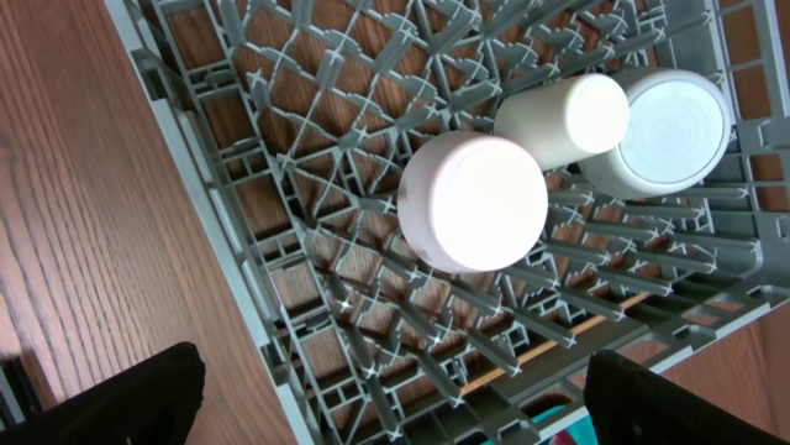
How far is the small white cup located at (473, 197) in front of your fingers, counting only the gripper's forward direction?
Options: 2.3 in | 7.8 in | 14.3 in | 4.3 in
7.8 in

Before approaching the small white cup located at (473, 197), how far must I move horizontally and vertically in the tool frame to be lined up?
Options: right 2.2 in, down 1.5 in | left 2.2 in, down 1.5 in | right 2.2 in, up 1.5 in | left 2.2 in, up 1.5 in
right 2.2 in, down 1.5 in

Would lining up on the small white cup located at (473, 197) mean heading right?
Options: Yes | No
Yes

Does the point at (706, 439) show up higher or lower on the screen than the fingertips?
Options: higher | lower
lower

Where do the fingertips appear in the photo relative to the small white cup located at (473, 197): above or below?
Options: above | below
below

